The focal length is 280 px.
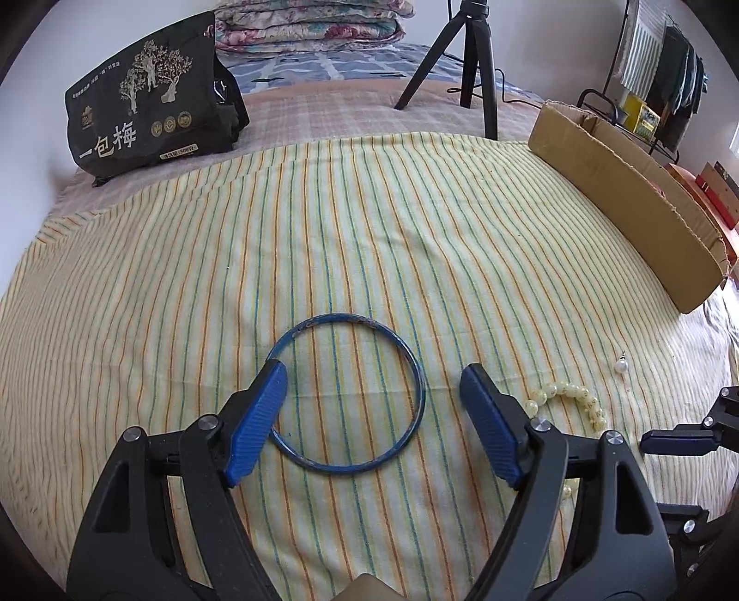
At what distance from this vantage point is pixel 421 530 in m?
0.080

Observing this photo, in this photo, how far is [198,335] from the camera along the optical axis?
0.391 ft

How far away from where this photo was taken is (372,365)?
0.118m

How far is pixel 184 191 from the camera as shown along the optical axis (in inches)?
7.17

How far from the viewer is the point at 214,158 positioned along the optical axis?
0.219 meters

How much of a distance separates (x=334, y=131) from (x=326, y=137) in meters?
0.015

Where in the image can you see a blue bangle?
[342, 317]

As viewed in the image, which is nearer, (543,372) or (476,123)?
(543,372)

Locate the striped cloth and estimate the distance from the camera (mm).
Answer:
(231, 287), 136 mm

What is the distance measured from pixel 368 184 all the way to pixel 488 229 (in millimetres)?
87

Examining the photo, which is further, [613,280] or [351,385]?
[613,280]

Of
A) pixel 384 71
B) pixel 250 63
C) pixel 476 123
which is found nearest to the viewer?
pixel 476 123

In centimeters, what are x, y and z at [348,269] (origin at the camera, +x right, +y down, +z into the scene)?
(-1.1, -1.2, 14.7)

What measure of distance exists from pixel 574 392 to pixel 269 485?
141 millimetres

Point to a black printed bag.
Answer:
(148, 107)

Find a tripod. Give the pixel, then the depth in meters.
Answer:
(471, 56), 0.251 meters

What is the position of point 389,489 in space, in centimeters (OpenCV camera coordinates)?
(0.7, 7.5, 8.9)

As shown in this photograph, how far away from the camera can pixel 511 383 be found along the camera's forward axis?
0.372 ft

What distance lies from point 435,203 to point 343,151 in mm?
94

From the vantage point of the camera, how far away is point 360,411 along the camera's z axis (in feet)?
0.351

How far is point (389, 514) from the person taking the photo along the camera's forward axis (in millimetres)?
84
